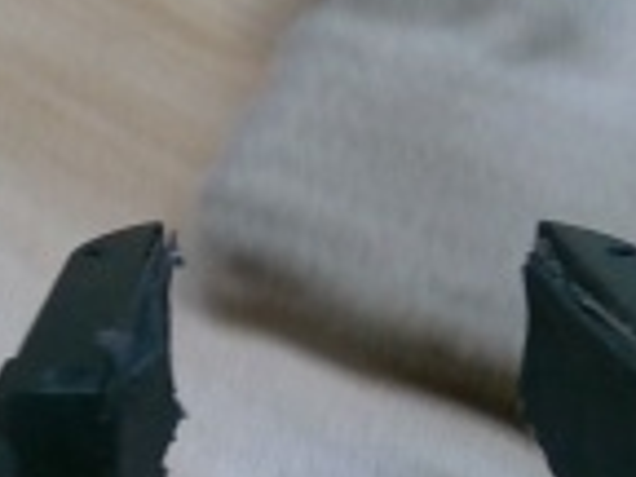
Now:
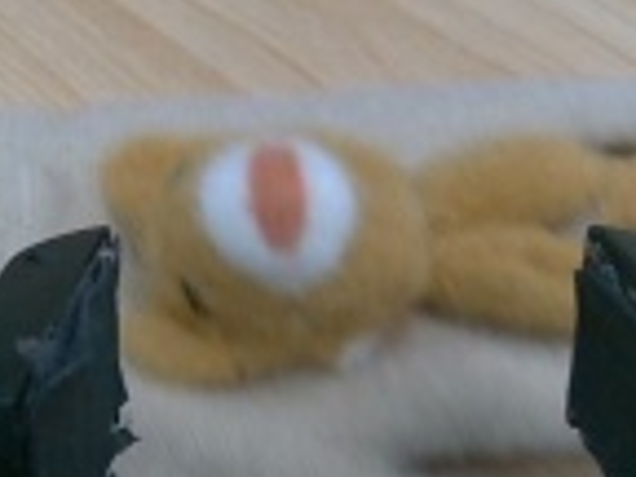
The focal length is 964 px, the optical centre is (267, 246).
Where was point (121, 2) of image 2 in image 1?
out of view
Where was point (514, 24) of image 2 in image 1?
out of view
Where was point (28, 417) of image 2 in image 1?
on the gripper
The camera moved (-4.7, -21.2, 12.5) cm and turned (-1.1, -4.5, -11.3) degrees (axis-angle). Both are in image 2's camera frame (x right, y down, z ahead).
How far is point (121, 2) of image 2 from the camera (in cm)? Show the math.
Match in image 1: out of view, so can't triangulate
Depth by eye ≈ 18.5 cm
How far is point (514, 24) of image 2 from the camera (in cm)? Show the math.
Match in image 1: out of view, so can't triangulate
Depth by eye ≈ 18.4 cm
